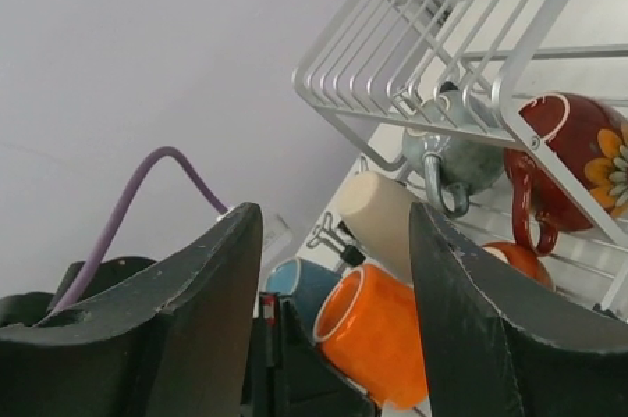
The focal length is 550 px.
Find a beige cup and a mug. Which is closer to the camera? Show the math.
Beige cup: at (373, 203), depth ≈ 48.8 cm
Mug: at (600, 148), depth ≈ 40.7 cm
Comparison: 40.7 < 48.8
Answer: mug
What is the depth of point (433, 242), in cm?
11.4
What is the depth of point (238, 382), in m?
0.116
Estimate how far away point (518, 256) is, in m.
0.403
